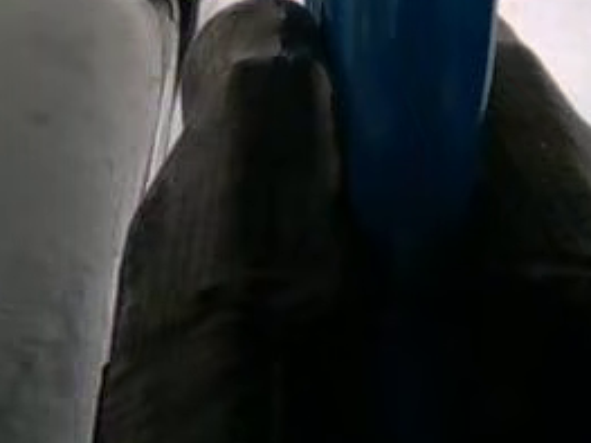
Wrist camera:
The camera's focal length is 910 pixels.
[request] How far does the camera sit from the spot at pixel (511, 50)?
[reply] 8.0 centimeters
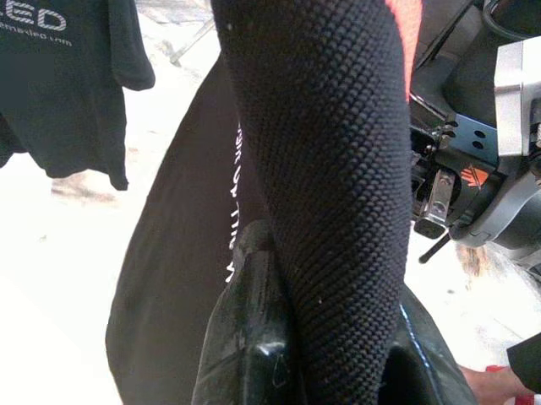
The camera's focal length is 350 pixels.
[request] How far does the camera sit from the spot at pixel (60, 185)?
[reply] 90.8 centimeters
